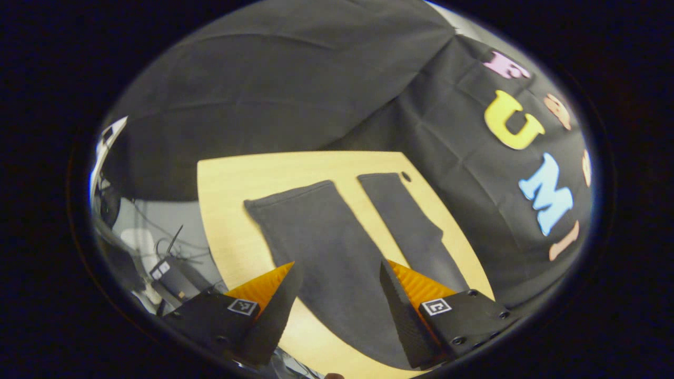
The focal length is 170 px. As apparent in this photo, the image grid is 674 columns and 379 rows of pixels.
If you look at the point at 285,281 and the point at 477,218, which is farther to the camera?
the point at 477,218

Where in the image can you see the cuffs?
[289, 197]

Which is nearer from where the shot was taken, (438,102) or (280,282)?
(280,282)

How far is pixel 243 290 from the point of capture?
3.09 inches

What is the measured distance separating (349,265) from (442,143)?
0.82 meters

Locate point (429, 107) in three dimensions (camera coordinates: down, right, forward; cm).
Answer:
(-55.7, 52.5, 74.7)

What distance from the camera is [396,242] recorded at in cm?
38.9

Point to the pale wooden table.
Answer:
(232,210)

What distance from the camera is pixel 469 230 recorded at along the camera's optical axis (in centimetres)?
64.0

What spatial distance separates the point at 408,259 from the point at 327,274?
0.712 ft

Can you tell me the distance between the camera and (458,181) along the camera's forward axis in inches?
26.90

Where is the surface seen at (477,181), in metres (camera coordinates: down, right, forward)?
(-0.061, 0.664, 0.600)

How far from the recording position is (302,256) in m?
0.28

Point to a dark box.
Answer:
(171, 273)

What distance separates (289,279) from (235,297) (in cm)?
5.3

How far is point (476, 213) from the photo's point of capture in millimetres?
607

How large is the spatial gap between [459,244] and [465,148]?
0.52 meters

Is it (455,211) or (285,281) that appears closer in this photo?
(285,281)

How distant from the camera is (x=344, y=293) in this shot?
0.850 ft

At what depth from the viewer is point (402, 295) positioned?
0.260 ft
